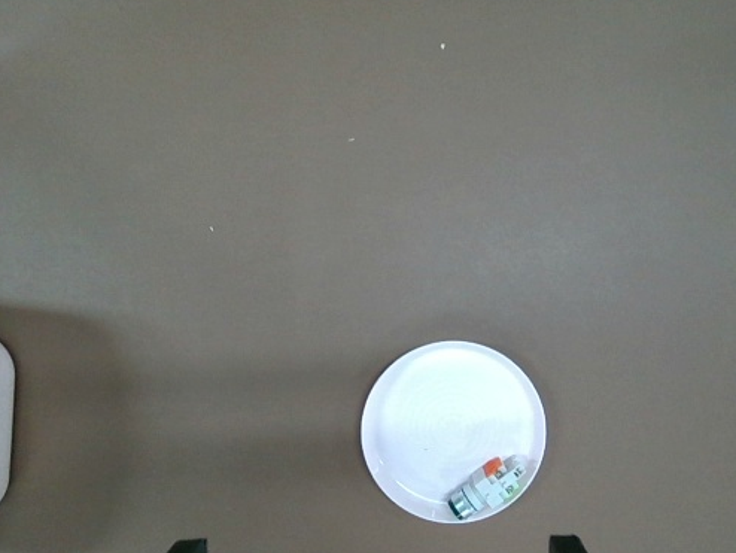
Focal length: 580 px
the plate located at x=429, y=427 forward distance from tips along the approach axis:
41.6cm
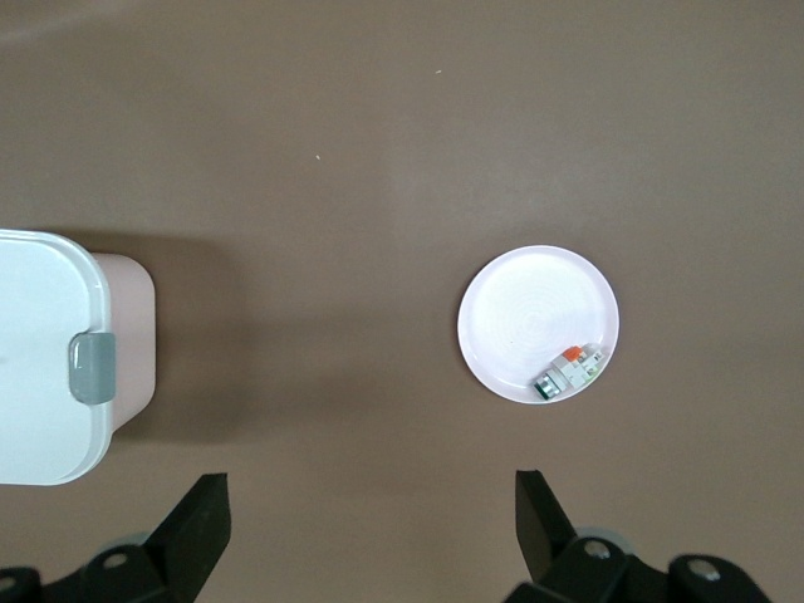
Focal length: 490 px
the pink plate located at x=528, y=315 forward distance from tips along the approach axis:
40.7cm
